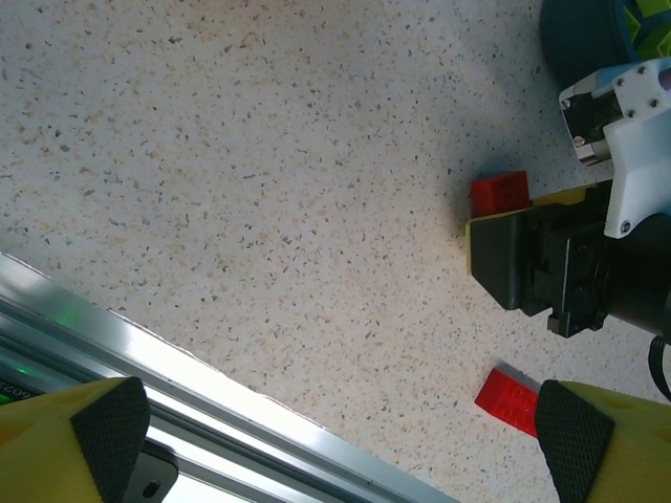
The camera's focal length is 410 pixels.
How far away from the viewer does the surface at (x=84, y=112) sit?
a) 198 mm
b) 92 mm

a) 198 mm

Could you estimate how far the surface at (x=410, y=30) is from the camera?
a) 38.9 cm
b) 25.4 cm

b) 25.4 cm

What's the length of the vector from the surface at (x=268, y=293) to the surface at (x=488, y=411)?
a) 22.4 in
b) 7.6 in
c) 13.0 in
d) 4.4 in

b) 7.6 in

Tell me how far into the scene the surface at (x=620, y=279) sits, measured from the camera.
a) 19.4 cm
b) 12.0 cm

a) 19.4 cm

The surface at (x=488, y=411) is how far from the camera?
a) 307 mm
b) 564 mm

a) 307 mm

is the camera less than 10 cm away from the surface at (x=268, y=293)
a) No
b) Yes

a) No

